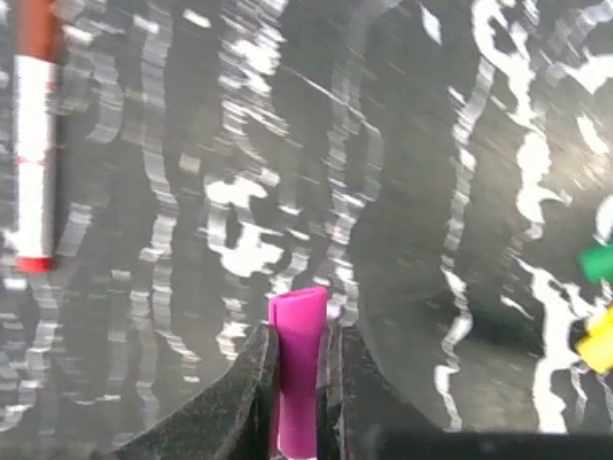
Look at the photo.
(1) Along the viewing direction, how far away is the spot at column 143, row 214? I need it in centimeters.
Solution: The spot at column 143, row 214 sits about 29.3 centimeters away.
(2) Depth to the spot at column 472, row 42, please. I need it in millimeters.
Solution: Estimated at 227 millimeters.
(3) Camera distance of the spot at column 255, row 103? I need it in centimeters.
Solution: Estimated at 26.7 centimeters.
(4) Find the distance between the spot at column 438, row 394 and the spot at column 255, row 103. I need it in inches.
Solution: Close to 5.4 inches.
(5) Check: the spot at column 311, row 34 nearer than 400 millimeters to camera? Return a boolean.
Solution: true
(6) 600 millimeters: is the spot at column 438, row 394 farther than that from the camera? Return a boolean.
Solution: false
